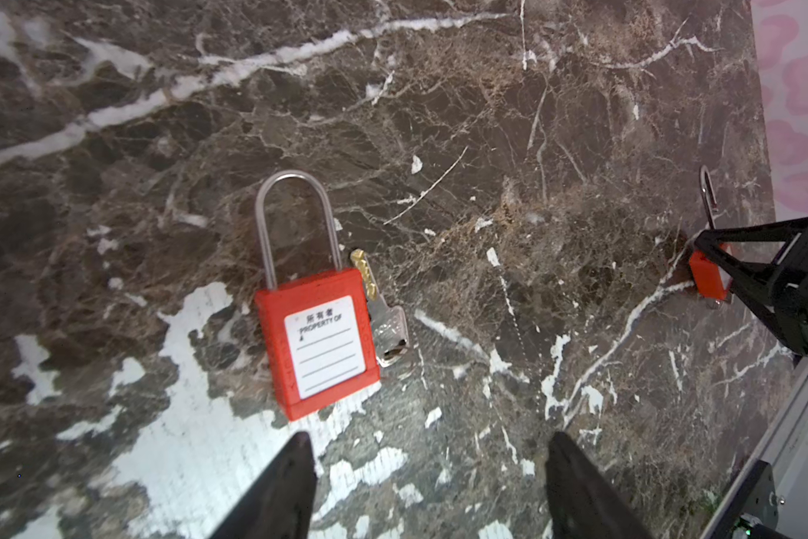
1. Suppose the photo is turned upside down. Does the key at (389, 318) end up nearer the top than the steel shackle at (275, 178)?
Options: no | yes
yes
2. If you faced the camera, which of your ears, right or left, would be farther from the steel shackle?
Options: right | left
left
